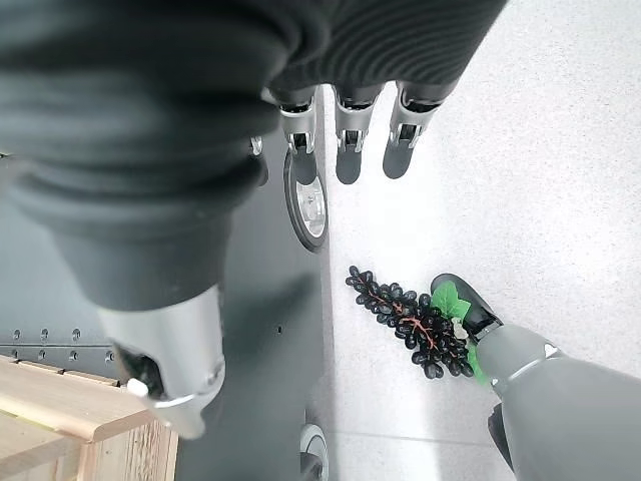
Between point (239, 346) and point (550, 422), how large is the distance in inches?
10.94

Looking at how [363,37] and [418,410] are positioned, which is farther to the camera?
[418,410]

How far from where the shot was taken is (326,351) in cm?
65.4

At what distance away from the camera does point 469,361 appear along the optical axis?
53.0 centimetres

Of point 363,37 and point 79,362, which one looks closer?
point 363,37

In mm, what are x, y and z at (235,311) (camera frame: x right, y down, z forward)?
(-78, 63, 358)

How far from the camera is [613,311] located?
497mm

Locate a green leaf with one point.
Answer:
[450, 300]

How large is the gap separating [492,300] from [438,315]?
0.344 feet

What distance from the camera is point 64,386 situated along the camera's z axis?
0.741 feet

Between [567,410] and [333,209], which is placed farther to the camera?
[333,209]

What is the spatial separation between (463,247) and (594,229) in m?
0.197

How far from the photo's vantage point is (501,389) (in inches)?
10.37

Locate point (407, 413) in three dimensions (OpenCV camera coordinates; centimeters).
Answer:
(18.8, 29.0, 58.5)

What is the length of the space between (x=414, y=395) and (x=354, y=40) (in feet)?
2.055

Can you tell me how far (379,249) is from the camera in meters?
0.641

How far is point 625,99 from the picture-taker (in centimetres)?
52.5

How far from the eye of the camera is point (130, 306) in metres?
0.061
